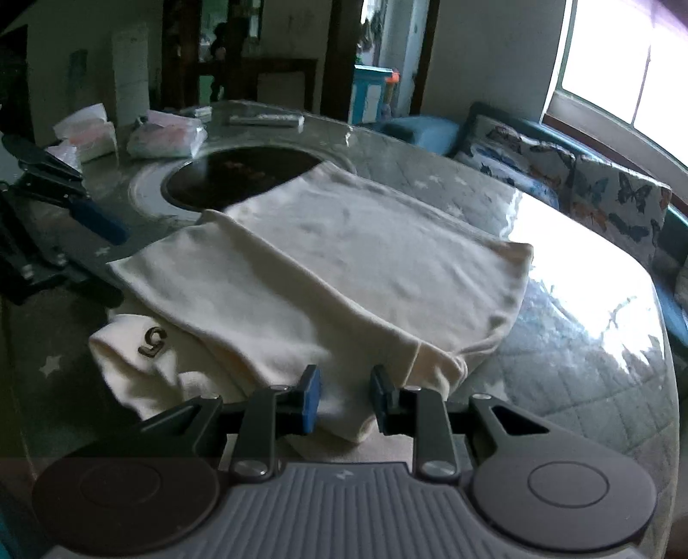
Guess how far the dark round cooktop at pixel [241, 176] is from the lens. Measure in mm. 390 millimetres
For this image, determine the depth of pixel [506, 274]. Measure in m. 0.285 metres
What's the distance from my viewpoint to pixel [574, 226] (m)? 0.419 metres
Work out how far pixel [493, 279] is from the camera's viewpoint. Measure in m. 0.274 metres
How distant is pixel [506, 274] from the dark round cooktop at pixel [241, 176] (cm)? 34.2 centimetres
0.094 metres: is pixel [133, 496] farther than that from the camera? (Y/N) N
